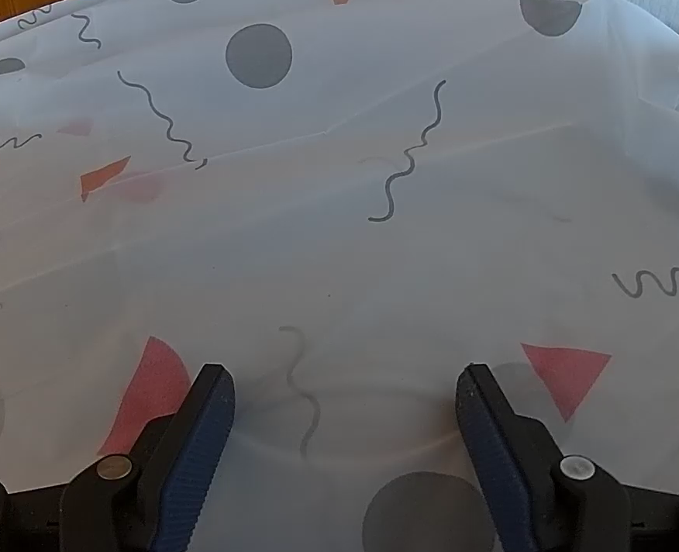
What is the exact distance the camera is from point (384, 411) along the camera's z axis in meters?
0.12

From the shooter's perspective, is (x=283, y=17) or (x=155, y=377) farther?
(x=283, y=17)

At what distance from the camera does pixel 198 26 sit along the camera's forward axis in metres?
0.25

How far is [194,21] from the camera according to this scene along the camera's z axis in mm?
250

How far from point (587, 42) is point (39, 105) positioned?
0.29 metres

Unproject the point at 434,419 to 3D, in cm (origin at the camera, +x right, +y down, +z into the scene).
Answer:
(2.4, 3.7, 11.6)

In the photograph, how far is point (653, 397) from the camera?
114mm

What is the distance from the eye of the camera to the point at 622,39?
0.17 m

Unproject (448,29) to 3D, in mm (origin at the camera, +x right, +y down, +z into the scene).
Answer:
(47, -106, 182)

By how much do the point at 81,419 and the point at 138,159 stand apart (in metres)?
0.12

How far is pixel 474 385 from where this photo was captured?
10.4 centimetres

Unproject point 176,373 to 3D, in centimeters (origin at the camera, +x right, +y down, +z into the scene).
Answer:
(-4.5, 2.7, 12.5)

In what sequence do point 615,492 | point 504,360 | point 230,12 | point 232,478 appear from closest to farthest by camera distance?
1. point 615,492
2. point 232,478
3. point 504,360
4. point 230,12

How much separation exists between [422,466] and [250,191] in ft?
0.38

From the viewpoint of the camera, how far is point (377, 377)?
0.12m

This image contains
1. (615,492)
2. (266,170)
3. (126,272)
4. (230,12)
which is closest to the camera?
(615,492)

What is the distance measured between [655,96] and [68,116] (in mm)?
300

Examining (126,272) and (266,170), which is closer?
(126,272)

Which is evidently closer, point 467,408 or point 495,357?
point 467,408

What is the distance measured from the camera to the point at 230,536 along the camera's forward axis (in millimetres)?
96

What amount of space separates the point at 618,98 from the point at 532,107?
0.141 feet

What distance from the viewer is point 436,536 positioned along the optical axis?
96 millimetres
